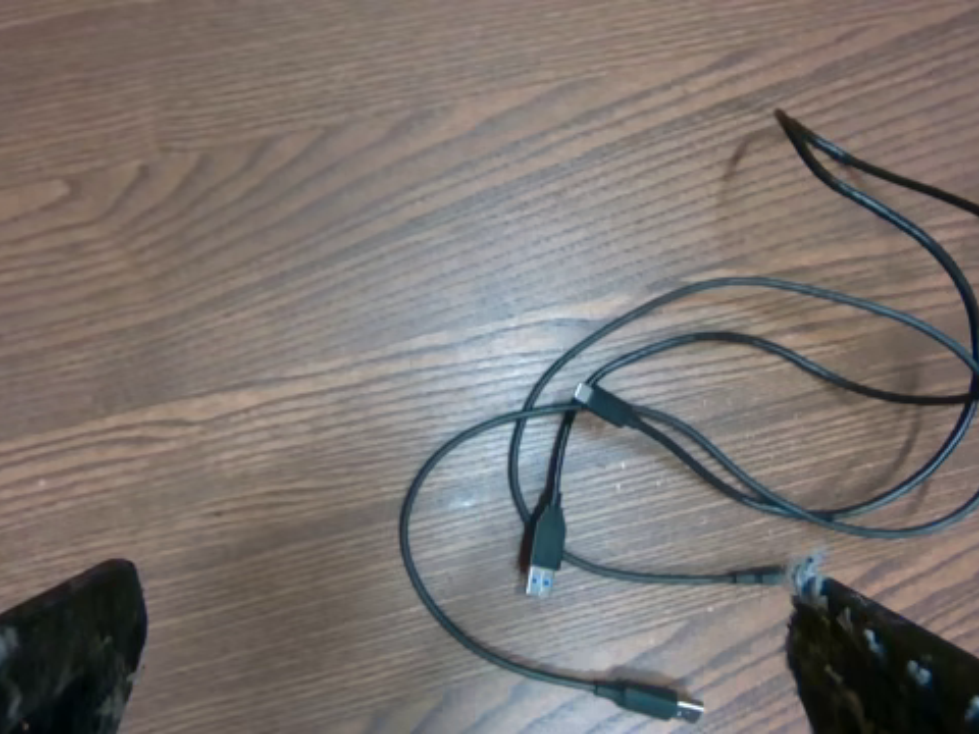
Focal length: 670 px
the depth at the small plug located at column 549, row 520? (in centimeters)

30.7 centimeters

Should you shift left or right to be lined up with the small plug located at column 549, row 520?

right

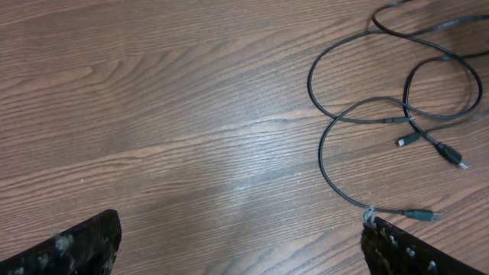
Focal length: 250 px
the depth at the small plug located at column 452, row 156? (in centimeters)

34.3 centimeters

Should you shift left or right to be lined up with the small plug located at column 452, row 156?

right

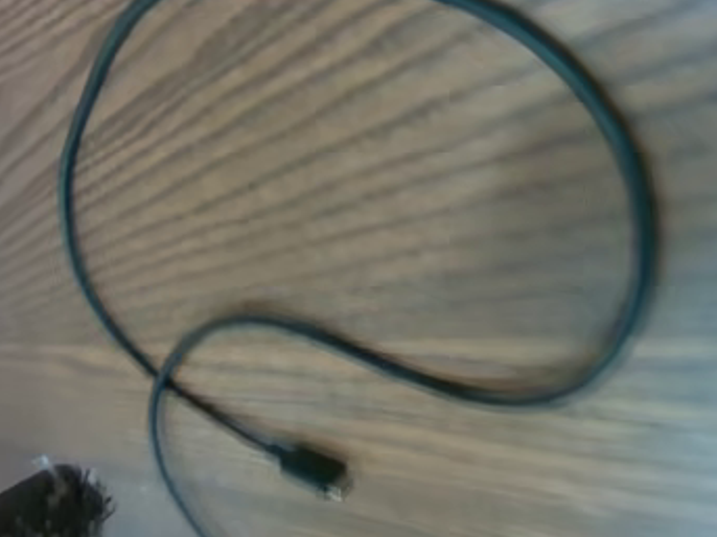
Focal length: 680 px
the depth at the small plug located at column 308, row 462? (in centimeters)

25.4 centimeters

Should you shift left or right to be lined up with the small plug located at column 308, row 462?

left

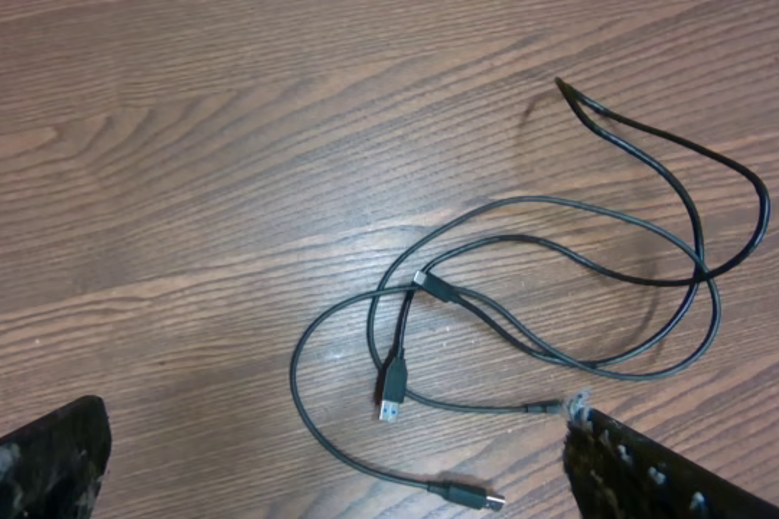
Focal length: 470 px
the depth at the small plug located at column 395, row 372? (in centimeters)

30.6 centimeters

Should you shift left or right to be lined up with the small plug located at column 395, row 372?

right

